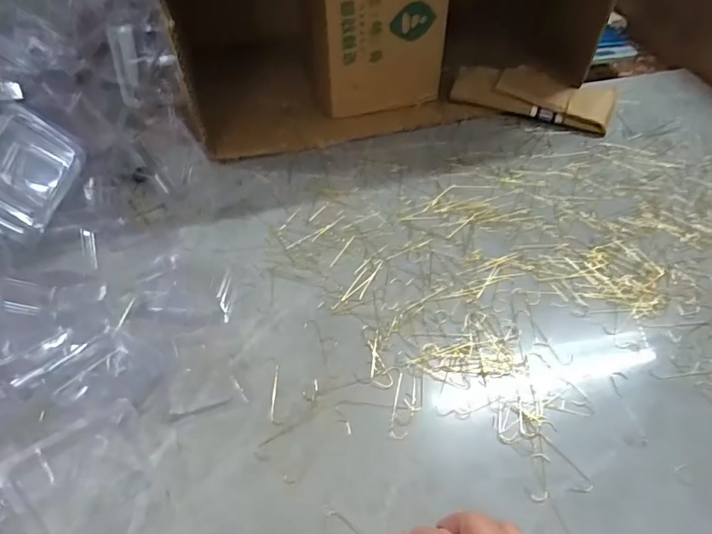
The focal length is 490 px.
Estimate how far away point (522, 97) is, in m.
0.612
